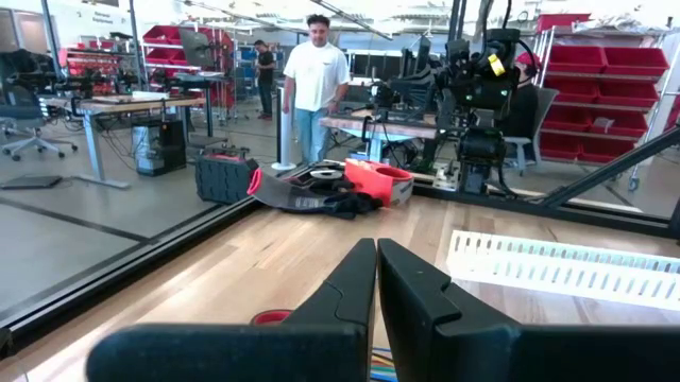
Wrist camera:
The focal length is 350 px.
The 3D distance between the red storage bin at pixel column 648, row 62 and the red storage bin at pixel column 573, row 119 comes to 73 cm.
